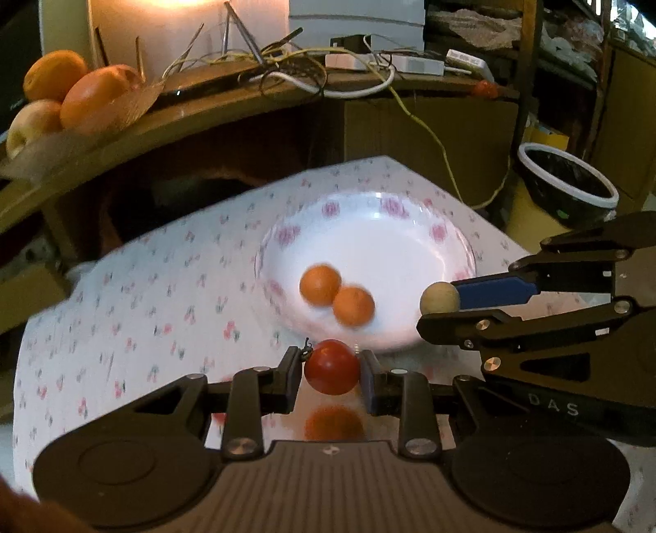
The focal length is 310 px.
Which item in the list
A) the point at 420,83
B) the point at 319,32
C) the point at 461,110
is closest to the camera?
the point at 420,83

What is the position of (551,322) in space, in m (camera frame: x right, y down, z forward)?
(0.081, 0.014, 0.090)

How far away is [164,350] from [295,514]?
225mm

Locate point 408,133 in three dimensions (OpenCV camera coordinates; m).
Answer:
(0.122, -0.232, 0.419)

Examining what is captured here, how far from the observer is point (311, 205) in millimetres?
290

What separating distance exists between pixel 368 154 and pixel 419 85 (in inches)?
5.63

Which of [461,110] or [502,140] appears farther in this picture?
[502,140]

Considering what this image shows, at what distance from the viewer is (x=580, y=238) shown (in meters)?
0.121

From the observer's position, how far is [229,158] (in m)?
0.376

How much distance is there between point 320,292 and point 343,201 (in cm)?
11.8

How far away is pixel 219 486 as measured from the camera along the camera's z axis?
43 mm

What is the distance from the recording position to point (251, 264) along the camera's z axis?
0.285 m

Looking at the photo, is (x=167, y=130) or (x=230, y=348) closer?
(x=230, y=348)

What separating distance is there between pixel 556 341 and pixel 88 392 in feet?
1.025

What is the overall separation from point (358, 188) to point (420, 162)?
17.2 cm

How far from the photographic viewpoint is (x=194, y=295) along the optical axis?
0.855ft

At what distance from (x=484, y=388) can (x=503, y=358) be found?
0.018 m

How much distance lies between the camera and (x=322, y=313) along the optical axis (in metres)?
0.232

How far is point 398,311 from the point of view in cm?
23.4

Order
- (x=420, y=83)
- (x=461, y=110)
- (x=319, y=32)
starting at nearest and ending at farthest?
(x=420, y=83)
(x=461, y=110)
(x=319, y=32)

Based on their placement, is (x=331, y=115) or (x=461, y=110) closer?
(x=331, y=115)

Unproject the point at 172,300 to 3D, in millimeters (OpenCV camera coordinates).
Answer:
(-146, 16, 256)

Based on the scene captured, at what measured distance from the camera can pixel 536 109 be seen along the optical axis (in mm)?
707
